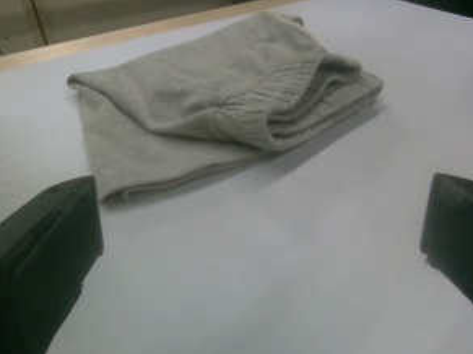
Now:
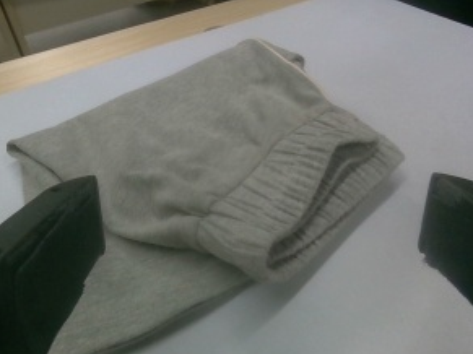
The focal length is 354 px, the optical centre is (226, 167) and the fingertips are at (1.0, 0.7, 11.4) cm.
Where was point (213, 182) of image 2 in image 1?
[228, 91]
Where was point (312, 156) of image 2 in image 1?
[304, 67]
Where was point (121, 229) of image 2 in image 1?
[156, 126]
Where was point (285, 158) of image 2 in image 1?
[284, 73]
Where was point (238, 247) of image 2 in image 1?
[246, 117]
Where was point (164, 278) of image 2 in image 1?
[190, 152]
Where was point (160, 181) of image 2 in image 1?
[187, 92]
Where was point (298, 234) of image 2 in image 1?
[293, 123]
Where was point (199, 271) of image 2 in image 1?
[216, 150]
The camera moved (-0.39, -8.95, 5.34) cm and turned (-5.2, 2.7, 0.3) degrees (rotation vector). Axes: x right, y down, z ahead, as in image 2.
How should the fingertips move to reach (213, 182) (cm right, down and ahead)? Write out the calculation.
Match in image 1: (228, 91)
Lens distortion: small
With the camera's turn undone = (228, 91) rotated by (5.2, -2.7, -0.3) degrees = (211, 57)
Shift in y = 57 − 182 = -125 px
Pixels from centre = 57 − 167 = -110 px
Depth = (focal length × move down − pixels from centre × move ahead) / shift = (354 × (-8.95) − (-110) × 5.34) / (-125) = (-3168.3 − (-587.4)) / (-125) = -2580.9 / (-125) = 20.6 cm
Right of the camera = (x − centre x) × depth / focal length = (213 − 226) × 20.6 / 354 = -0.8 cm
Down from the camera = (y − centre y) × depth / focal length = (182 − 167) × 20.6 / 354 = 0.9 cm
From the fingertips = (right, down, depth) − fingertips = (-0.8, 0.9, 20.6) − (1.0, 0.7, 11.4) = (-1.8, 0.2, 9.2) cm
Between the fingers? no
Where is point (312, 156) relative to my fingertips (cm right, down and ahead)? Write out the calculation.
Match in image 1: (304, 67)
Lens distortion: small
With the camera's turn undone = (304, 67) rotated by (5.2, -2.7, -0.3) degrees = (288, 32)
Shift in y = 32 − 156 = -124 px
Pixels from centre = 32 − 167 = -135 px
Depth = (focal length × move down − pixels from centre × move ahead) / shift = (354 × (-8.95) − (-135) × 5.34) / (-124) = (-3168.3 − (-720.9)) / (-124) = -2447.4 / (-124) = 19.7 cm
Right of the camera = (x − centre x) × depth / focal length = (312 − 226) × 19.7 / 354 = 4.8 cm
Down from the camera = (y − centre y) × depth / focal length = (156 − 167) × 19.7 / 354 = -0.6 cm
From the fingertips = (right, down, depth) − fingertips = (4.8, -0.6, 19.7) − (1.0, 0.7, 11.4) = (3.8, -1.3, 8.3) cm
Between the fingers? no
